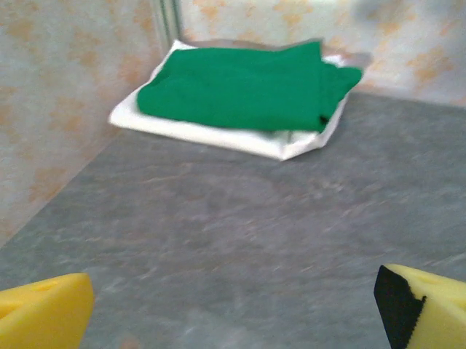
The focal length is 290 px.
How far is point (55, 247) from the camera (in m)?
0.277
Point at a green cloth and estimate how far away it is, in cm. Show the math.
Location: (219, 87)
Endpoints: (150, 82), (351, 88)
Apparent span = sqrt((351 - 150)^2 + (88 - 82)^2) = 201 px
Physical span ≈ 27.7 cm
Distance from the camera = focal length * physical span / apparent span = 290 * 27.7 / 201 = 40.0 cm
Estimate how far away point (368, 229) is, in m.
0.274
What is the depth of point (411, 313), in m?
0.075
